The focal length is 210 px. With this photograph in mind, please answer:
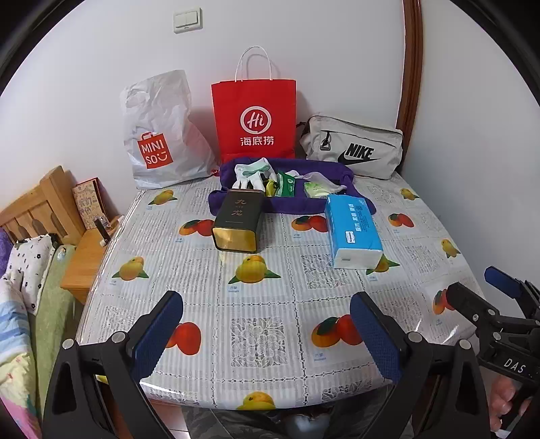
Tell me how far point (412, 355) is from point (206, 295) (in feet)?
1.02

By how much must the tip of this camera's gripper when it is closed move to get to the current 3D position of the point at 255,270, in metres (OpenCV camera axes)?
(-0.020, 0.029, 0.229)

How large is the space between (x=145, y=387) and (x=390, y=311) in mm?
407

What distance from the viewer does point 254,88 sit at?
0.45m

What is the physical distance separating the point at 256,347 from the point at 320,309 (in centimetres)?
11.6

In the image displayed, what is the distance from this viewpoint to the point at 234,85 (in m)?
0.44

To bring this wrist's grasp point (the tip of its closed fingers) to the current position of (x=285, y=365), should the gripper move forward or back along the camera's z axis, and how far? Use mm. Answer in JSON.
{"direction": "forward", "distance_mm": 112}

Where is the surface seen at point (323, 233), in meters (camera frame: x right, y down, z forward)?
(0.120, -0.001, 0.425)

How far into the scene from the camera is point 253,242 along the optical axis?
363 mm

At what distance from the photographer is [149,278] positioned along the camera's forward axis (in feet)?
1.12

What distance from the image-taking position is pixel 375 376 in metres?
0.22

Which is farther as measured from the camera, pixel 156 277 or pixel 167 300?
pixel 156 277

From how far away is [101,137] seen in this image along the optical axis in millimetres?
528

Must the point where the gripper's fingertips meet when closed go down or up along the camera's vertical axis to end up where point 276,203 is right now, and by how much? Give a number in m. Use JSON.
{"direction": "up", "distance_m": 0.102}

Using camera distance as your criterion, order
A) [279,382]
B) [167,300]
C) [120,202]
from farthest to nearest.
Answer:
[120,202] > [279,382] > [167,300]

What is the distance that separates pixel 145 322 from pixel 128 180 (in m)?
0.82

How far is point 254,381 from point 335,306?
0.17 metres

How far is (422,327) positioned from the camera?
0.842 feet

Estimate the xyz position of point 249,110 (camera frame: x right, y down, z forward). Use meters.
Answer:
(-0.047, -0.336, 0.491)

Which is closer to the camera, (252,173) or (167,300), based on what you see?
(167,300)

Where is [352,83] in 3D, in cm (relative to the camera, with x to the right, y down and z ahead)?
(30.7, -53.9, 55.1)

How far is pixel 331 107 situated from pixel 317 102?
57mm

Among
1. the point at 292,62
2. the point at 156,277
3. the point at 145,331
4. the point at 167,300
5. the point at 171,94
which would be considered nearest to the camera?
the point at 145,331

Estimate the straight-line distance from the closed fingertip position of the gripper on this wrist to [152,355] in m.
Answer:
0.08

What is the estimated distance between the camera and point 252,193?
1.368 ft

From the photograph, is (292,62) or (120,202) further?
(120,202)

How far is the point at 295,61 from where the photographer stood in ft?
1.61
